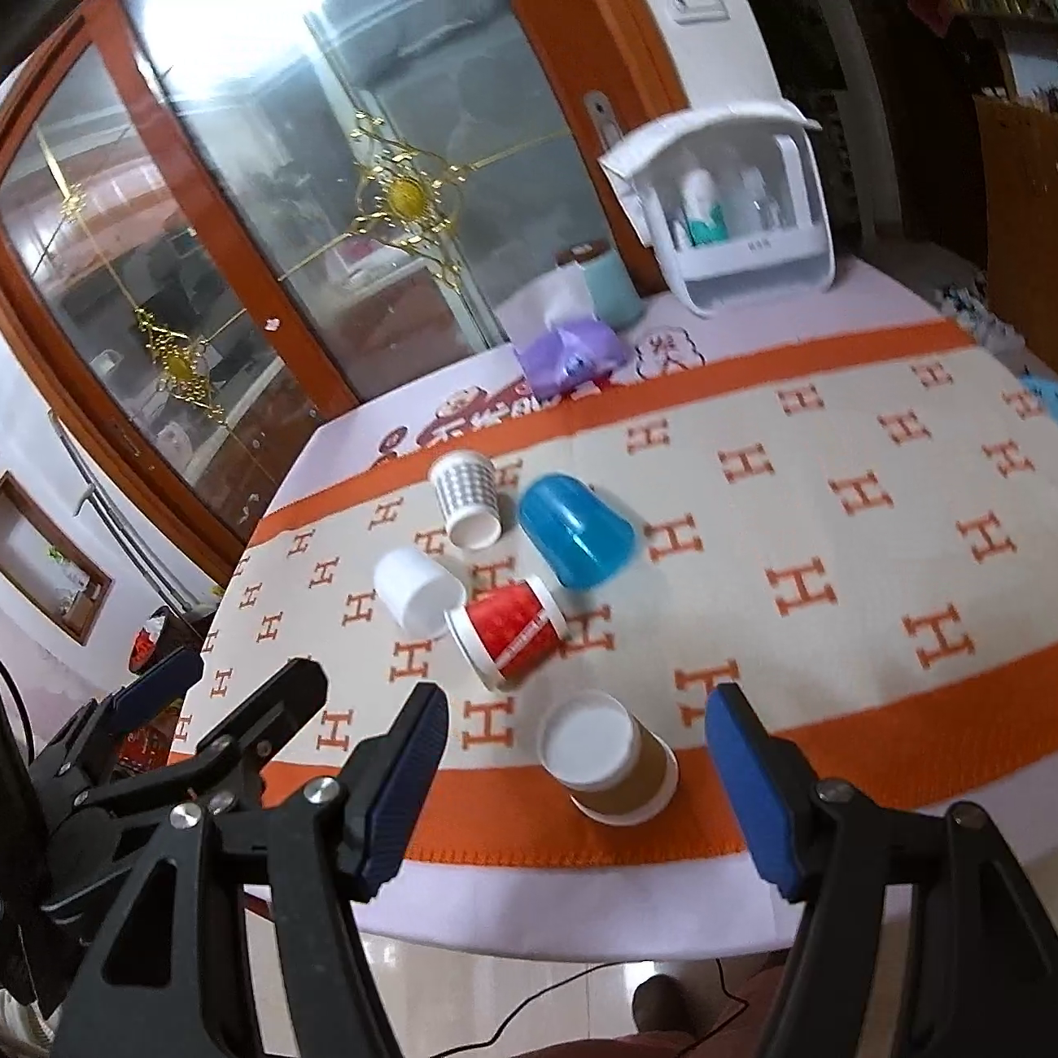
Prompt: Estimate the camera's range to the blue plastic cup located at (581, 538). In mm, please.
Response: 387 mm

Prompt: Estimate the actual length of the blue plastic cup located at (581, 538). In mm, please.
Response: 107 mm

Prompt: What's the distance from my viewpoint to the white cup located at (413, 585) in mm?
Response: 416 mm

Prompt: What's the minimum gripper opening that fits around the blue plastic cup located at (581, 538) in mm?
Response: 66 mm

